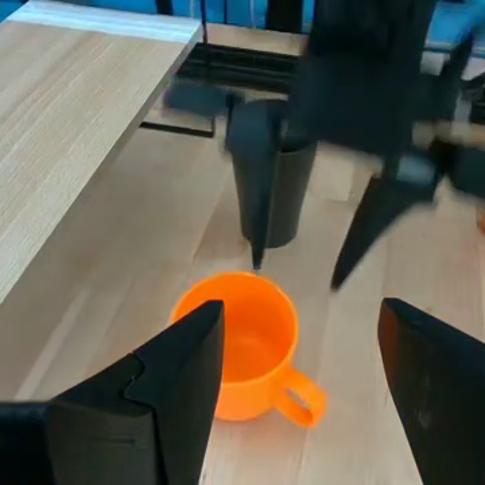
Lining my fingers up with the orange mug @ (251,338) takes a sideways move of 0.02 m left.
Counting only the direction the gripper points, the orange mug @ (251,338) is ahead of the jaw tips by 0.23 m.
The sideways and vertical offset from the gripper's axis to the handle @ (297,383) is 0.02 m right and 0.14 m down.
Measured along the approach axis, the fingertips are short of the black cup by 0.26 m.
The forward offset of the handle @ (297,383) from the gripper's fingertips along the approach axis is 0.16 m.
